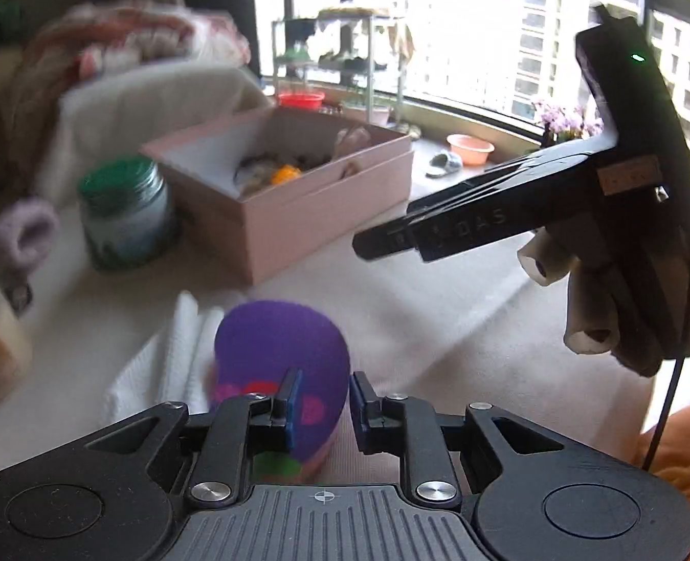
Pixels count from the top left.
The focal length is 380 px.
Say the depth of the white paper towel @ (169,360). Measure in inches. 7.5 inches
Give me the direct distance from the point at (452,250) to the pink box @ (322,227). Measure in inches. 6.3 inches
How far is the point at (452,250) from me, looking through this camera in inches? 6.0 inches
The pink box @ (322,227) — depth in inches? 11.8 inches
